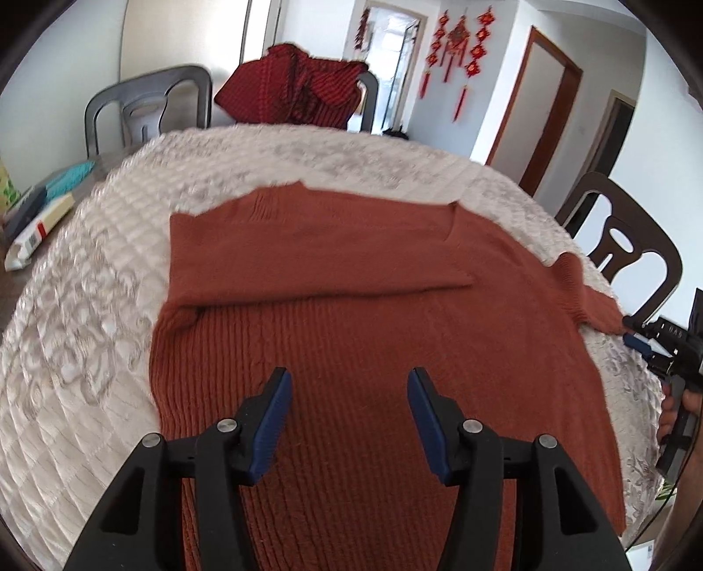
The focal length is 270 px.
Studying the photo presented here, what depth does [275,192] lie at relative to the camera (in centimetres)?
23.9

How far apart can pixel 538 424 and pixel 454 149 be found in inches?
106.02

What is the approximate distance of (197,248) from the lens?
167 millimetres

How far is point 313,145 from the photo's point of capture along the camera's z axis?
1.299 ft

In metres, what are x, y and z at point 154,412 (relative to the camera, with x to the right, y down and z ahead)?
(-0.100, 0.057, 0.106)

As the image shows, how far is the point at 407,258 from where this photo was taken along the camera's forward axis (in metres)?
0.20

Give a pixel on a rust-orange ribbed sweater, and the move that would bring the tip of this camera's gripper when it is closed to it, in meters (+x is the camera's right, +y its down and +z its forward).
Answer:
[374,352], offset (0.015, -0.007, 0.014)

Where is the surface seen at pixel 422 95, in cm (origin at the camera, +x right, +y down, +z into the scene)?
(90.2, -245.6, 245.7)

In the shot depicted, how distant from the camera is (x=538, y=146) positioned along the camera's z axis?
196.8cm

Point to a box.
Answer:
[40,220]

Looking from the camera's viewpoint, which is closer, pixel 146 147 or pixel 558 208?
pixel 146 147

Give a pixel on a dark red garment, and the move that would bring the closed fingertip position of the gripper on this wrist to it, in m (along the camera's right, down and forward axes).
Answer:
(290,88), offset (-0.155, -0.623, 0.435)

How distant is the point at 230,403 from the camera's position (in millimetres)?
110

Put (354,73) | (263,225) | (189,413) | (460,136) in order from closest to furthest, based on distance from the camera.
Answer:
(189,413) < (263,225) < (354,73) < (460,136)

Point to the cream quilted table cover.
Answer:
[88,316]

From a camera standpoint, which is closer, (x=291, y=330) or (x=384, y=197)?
(x=291, y=330)

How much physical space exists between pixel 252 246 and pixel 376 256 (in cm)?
9.0

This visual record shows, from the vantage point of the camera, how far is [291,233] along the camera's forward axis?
19.8cm

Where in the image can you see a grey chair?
(145, 106)

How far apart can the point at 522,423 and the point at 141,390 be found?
0.724 ft

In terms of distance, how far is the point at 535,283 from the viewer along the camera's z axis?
21.9 centimetres

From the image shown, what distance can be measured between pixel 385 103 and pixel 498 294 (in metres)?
4.10
